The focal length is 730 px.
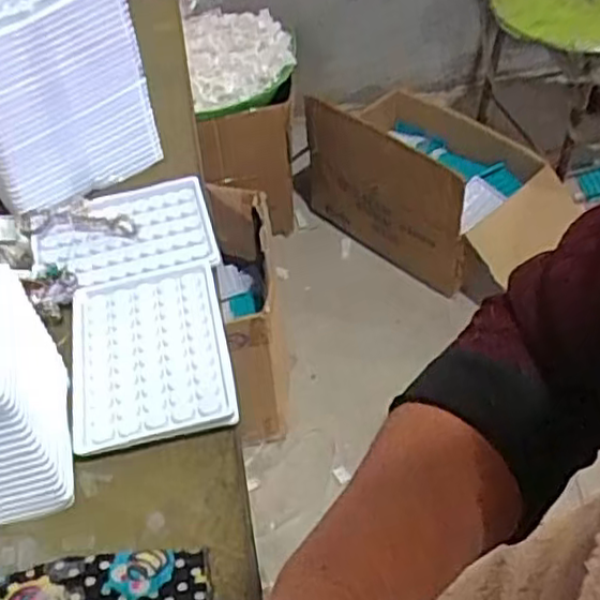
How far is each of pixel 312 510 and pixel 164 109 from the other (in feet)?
2.07

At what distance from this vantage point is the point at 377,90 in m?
1.81

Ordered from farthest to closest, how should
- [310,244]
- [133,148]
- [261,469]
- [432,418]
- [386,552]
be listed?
[310,244] > [261,469] > [133,148] > [432,418] > [386,552]

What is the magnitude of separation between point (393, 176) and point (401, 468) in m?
1.12

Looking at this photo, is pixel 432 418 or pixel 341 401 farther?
pixel 341 401

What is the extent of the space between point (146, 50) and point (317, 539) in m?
0.68

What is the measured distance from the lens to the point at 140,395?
435 millimetres

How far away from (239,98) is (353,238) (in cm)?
37.0

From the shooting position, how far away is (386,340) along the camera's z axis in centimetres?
135.3

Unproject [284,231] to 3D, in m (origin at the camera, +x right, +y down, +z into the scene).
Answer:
(-0.033, -0.143, 1.539)

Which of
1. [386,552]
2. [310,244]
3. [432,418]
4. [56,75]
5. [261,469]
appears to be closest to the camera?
[386,552]

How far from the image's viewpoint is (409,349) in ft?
4.44

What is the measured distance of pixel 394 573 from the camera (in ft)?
0.94

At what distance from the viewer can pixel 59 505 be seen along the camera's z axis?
1.294 feet

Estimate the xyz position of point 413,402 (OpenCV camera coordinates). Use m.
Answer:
(0.055, 0.050, 0.361)

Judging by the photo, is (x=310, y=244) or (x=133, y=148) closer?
(x=133, y=148)

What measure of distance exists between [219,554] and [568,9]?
119.4cm

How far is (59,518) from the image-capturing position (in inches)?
15.52

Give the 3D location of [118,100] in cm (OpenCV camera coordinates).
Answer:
(-13.8, -15.2, 55.0)

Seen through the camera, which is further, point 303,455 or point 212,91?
point 212,91

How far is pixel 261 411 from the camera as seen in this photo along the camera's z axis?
1194 millimetres

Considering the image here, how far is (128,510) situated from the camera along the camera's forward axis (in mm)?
398

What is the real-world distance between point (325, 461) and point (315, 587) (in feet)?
3.05
